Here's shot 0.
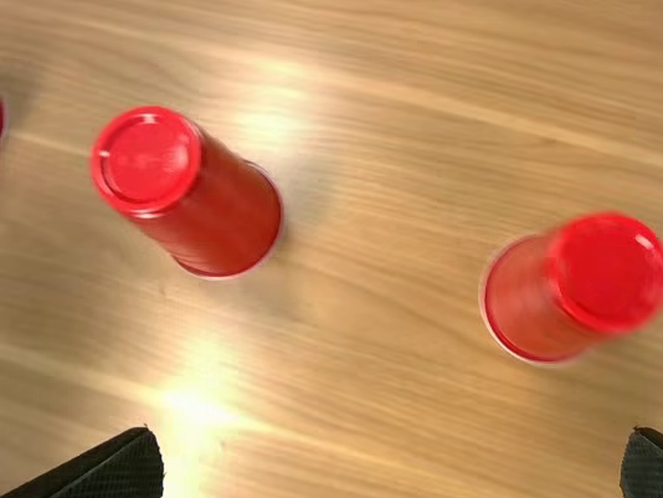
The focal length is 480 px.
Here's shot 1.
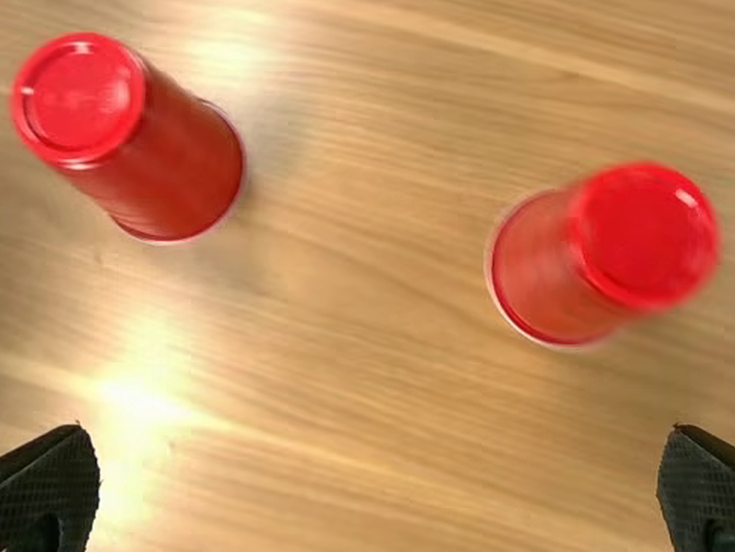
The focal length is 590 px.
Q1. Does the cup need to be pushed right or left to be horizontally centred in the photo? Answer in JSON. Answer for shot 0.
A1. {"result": "right"}

